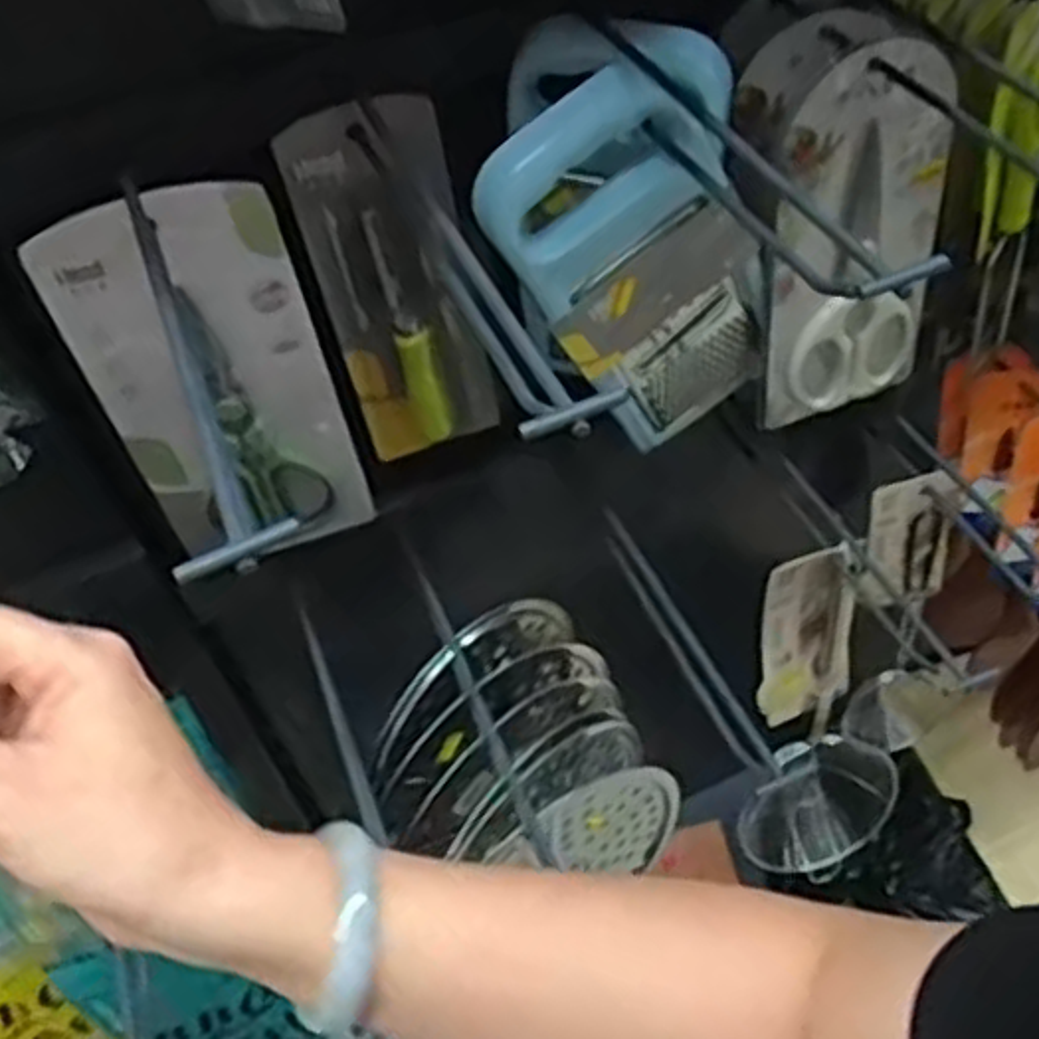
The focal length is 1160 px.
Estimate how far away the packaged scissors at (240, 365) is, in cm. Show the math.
Edge pixels: (154, 188), (281, 546)
Physical size across the line of sight ~ 21.9 cm
Apparent size = sqrt((281 - 154)**2 + (546 - 188)**2) = 380 px
Distance = focal length * physical size / apparent size = 1160 * 21.9 / 380 = 66.9 cm
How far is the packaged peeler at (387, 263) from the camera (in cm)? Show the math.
Edge pixels: (343, 103), (455, 438)
Physical size across the line of sight ~ 21.5 cm
Apparent size = sqrt((455 - 343)**2 + (438 - 103)**2) = 353 px
Distance = focal length * physical size / apparent size = 1160 * 21.5 / 353 = 70.7 cm
